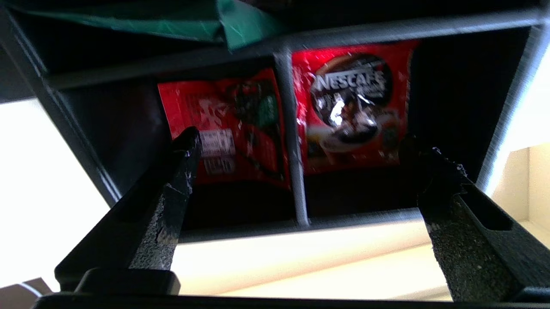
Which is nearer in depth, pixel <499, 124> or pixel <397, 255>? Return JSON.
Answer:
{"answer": "pixel <499, 124>"}
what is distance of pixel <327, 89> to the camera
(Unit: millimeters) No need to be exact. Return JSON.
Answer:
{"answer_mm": 152}
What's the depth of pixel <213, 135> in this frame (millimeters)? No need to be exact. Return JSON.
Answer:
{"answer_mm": 164}
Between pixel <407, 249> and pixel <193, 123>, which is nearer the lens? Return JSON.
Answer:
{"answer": "pixel <193, 123>"}
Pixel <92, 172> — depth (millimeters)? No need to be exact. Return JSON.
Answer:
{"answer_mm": 112}
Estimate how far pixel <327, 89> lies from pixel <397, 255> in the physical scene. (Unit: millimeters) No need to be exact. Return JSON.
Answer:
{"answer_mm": 298}
